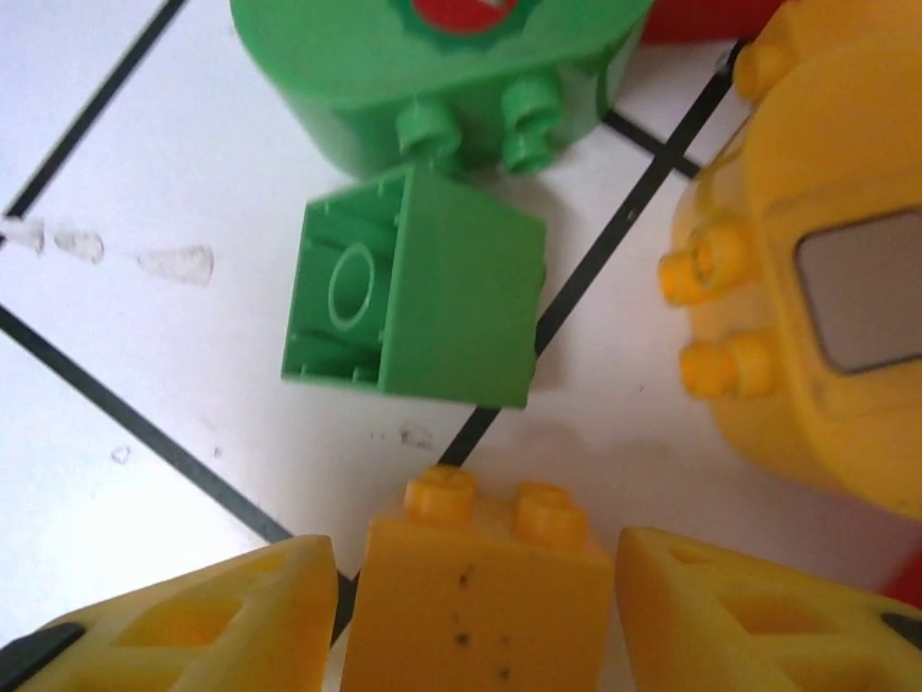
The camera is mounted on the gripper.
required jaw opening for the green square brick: 0.04 meters
